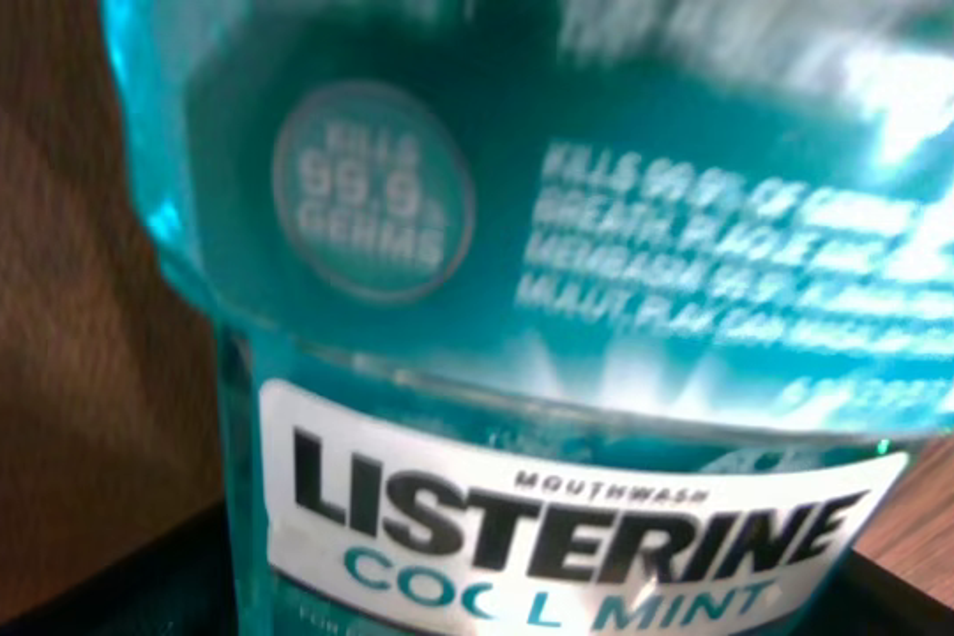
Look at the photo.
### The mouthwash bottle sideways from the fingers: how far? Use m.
right: 0.002 meters

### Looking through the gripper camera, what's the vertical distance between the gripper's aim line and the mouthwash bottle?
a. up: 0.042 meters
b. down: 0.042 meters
a

